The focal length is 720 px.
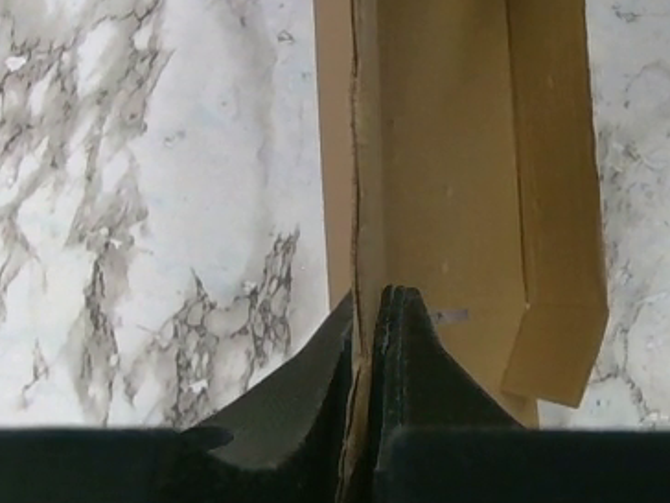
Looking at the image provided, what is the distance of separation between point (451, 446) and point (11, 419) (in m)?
0.40

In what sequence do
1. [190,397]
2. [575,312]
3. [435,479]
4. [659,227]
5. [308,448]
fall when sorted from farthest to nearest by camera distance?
[190,397]
[659,227]
[575,312]
[308,448]
[435,479]

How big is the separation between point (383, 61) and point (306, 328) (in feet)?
0.48

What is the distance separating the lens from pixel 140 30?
1.305 ft

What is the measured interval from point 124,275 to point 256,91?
4.62 inches

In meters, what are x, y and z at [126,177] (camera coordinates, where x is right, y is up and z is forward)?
(-0.109, 0.039, 0.392)

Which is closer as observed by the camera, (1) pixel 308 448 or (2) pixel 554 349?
(1) pixel 308 448

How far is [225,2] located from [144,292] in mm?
159

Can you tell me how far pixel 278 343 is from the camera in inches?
14.49

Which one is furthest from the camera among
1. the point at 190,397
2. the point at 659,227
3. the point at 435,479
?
the point at 190,397

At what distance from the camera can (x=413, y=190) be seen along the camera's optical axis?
28.0 centimetres

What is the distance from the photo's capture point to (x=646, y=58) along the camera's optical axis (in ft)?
1.13

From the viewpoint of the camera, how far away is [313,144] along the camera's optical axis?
1.225 feet

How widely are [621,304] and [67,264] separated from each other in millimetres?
283

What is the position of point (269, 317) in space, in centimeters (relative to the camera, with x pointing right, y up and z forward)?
(-3.2, -3.3, 37.0)

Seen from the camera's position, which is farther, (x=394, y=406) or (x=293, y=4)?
(x=293, y=4)

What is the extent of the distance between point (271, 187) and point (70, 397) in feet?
0.48

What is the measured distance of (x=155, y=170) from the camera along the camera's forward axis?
389 millimetres

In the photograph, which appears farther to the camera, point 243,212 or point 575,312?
point 243,212

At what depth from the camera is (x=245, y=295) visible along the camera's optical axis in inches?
14.70

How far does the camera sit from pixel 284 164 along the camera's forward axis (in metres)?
0.38

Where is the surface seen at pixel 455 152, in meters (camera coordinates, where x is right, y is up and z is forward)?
(0.049, 0.040, 0.288)

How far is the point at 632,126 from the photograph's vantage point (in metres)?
0.34
